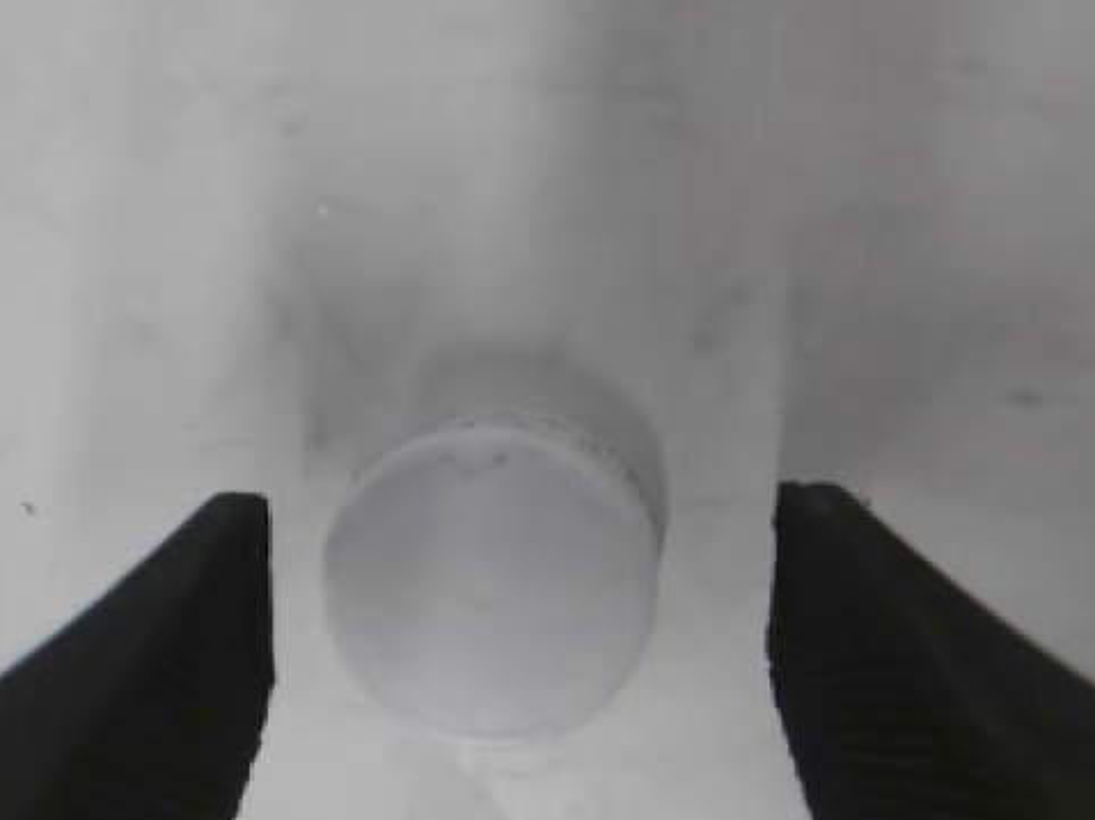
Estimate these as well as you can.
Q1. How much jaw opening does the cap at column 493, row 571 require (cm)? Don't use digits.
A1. four centimetres

